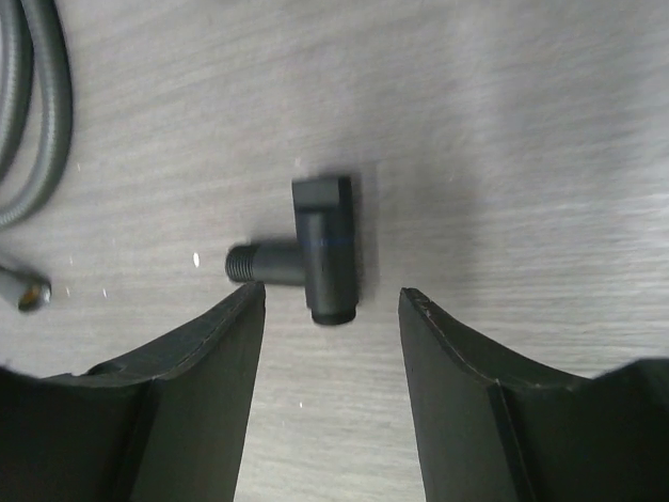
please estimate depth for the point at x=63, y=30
0.228 metres

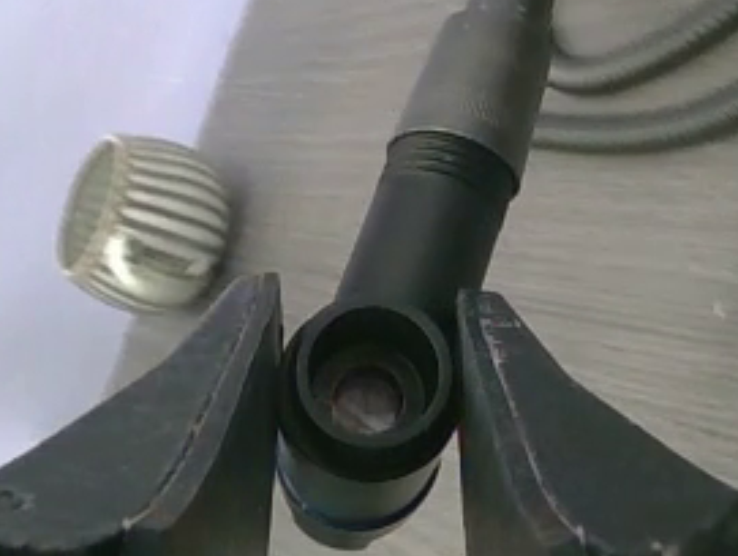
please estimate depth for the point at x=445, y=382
0.132 metres

